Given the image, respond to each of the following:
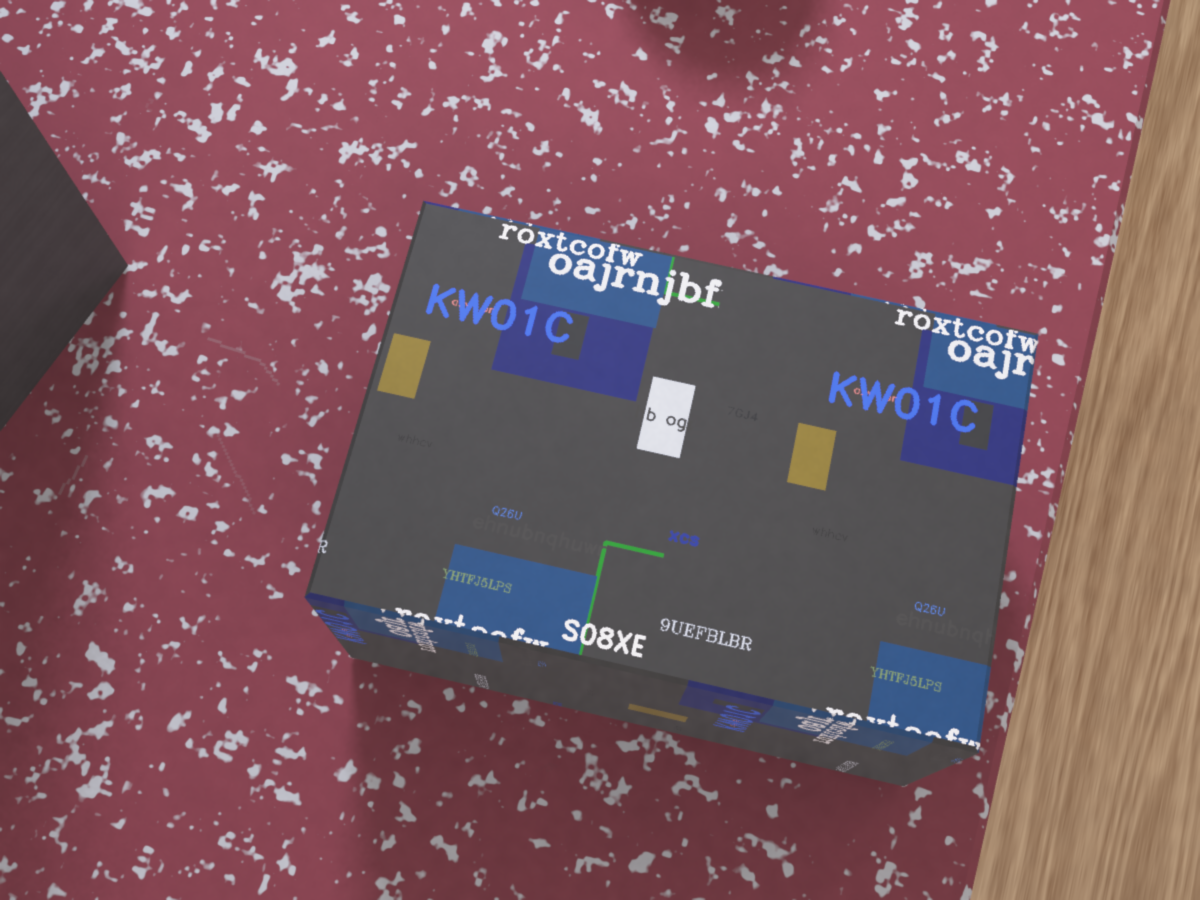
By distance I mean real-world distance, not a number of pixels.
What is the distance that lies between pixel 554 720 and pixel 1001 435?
96 millimetres

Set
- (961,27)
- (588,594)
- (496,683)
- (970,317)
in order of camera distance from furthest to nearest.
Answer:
(961,27)
(970,317)
(496,683)
(588,594)

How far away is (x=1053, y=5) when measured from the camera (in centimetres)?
31.7

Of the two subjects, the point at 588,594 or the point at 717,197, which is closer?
the point at 588,594

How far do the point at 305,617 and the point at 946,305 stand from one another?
5.53 inches

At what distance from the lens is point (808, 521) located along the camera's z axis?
224mm

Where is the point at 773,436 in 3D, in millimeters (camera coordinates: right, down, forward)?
(27, -2, 229)

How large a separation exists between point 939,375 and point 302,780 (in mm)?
132

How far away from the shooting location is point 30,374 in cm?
28.0

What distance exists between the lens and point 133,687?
0.266 meters

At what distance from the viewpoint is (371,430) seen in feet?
0.746

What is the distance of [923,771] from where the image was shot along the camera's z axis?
0.242m

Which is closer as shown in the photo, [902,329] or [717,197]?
[902,329]

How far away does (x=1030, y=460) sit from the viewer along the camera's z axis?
0.283 m

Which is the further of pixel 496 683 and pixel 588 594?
pixel 496 683

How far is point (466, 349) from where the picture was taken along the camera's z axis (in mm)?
232

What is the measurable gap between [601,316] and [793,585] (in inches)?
2.09

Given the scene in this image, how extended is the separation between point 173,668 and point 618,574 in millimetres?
96

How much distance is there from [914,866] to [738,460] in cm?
8.6

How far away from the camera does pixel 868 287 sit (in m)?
0.294

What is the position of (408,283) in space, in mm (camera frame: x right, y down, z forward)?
(-31, -27, 235)

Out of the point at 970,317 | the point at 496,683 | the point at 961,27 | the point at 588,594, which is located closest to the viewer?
the point at 588,594

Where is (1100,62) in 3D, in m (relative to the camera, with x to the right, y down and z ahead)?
(0.108, -0.083, 0.312)
